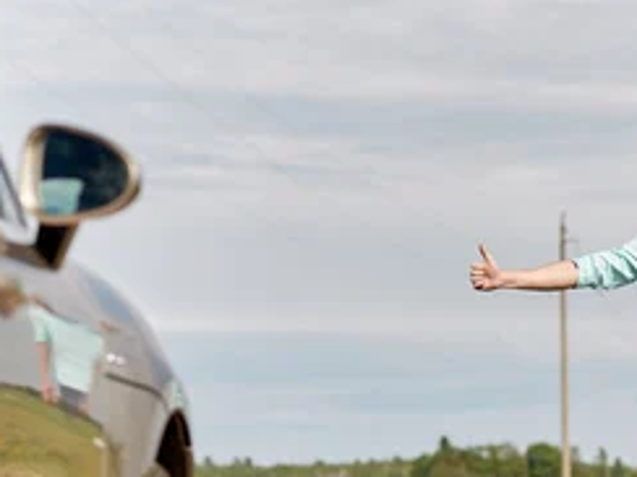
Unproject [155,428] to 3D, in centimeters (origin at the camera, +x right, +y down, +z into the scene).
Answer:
(-38, 44, 562)

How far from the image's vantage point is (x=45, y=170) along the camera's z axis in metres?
4.96

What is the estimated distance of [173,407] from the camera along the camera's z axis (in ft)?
19.2

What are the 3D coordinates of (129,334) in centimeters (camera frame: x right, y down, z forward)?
(-43, 22, 559)

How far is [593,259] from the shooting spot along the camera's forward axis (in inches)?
432

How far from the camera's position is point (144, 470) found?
18.1 feet

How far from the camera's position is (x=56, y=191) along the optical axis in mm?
4961

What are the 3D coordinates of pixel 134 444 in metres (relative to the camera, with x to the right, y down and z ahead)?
(-0.41, 0.46, 5.41)

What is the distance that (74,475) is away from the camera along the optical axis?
16.0 ft

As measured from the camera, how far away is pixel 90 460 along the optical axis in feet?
16.5

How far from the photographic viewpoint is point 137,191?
4.89 m

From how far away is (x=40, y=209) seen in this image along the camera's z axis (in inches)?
193
